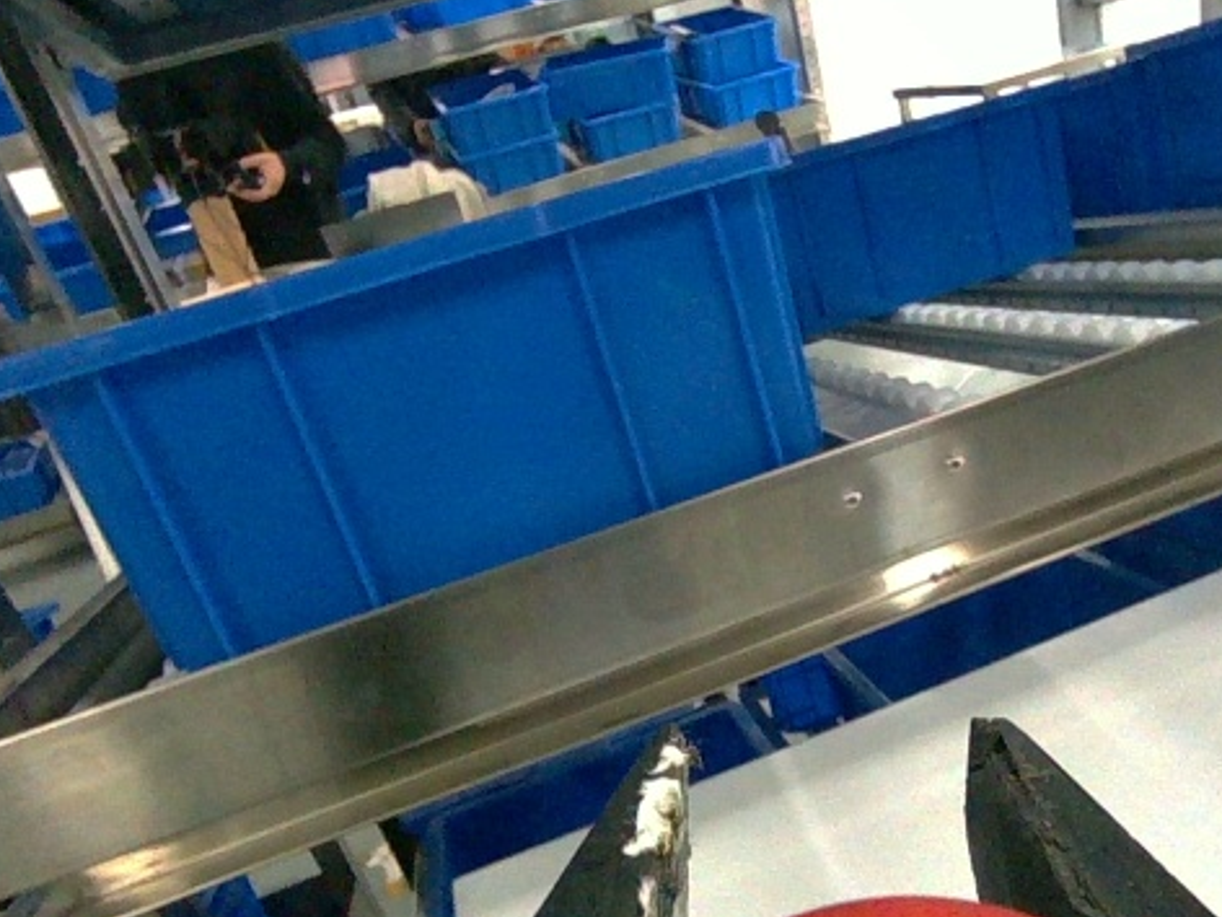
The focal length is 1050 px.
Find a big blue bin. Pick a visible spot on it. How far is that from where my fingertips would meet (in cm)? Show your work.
Where the fingertips would meet: at (826, 759), depth ≈ 10.0 cm
Big blue bin: at (319, 446), depth ≈ 44.0 cm
Ahead = object depth - fingertip depth = 44.0 - 10.0 = 34.0 cm
Right of the fingertips ≈ -18.5 cm
Down from the fingertips ≈ -5.6 cm
Straight-line distance = sqrt(ahead^2 + right^2 + down^2) = sqrt(34.0^2 + (-18.5)^2 + (-5.6)^2) = 39.1 cm
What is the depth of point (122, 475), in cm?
42.4
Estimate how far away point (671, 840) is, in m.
0.078
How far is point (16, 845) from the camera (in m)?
0.446
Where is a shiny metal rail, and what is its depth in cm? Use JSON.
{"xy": [130, 804], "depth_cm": 45.4}
